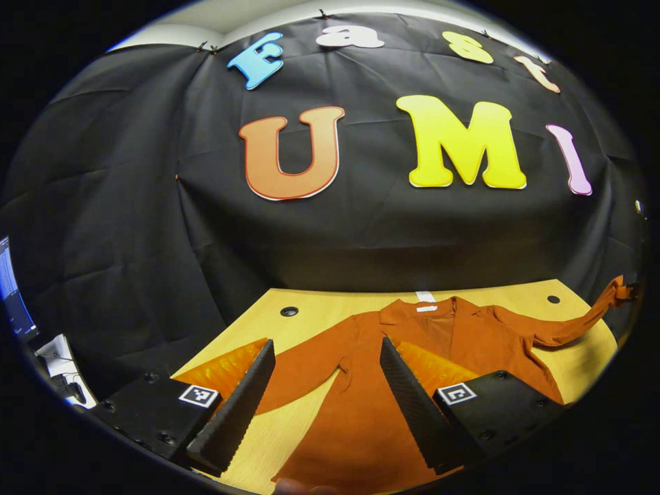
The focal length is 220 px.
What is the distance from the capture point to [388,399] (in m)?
0.27

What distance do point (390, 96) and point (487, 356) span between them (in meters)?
0.73

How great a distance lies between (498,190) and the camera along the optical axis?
430mm

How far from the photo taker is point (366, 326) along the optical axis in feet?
1.62

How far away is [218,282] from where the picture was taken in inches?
29.09

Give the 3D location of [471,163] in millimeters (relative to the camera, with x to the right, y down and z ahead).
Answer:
(357, -243, 437)

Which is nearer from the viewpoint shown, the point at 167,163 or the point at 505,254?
the point at 505,254

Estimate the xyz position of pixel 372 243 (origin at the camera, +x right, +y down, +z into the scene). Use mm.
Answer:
(113, -14, 571)

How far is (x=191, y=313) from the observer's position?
0.65 metres

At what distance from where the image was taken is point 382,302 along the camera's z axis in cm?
60.0

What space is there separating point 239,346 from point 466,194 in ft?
2.31

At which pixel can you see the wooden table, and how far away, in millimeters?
(305, 322), 543 millimeters

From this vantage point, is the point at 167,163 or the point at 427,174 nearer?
the point at 427,174

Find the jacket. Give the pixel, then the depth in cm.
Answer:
[366, 413], 24.0 cm

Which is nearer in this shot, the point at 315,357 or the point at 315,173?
the point at 315,357

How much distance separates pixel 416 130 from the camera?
1.481 feet

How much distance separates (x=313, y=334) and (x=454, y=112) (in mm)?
748

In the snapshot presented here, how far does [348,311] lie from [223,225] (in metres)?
0.51

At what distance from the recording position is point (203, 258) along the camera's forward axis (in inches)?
27.46
